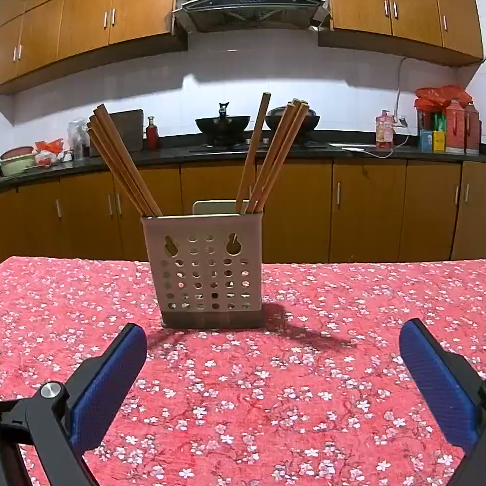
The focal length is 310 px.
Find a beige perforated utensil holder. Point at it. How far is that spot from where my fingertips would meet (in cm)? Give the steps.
Where the fingertips would meet: pixel (276, 320), depth ≈ 12.9 cm
Beige perforated utensil holder: pixel (205, 269), depth ≈ 33.3 cm
Forward = object depth − fingertip depth = 33.3 − 12.9 = 20.4 cm
Right of the fingertips ≈ -7.7 cm
Down from the fingertips ≈ 0.0 cm
Distance = √(forward² + right² + down²) = √(20.4² + (-7.7)² + 0.0²) = 21.8 cm
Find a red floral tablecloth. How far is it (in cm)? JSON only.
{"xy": [324, 385], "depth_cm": 26.8}
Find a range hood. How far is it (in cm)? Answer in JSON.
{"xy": [250, 0], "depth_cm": 128.7}
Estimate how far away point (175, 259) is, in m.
0.326
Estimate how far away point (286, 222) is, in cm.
156.3
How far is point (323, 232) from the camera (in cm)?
158.9
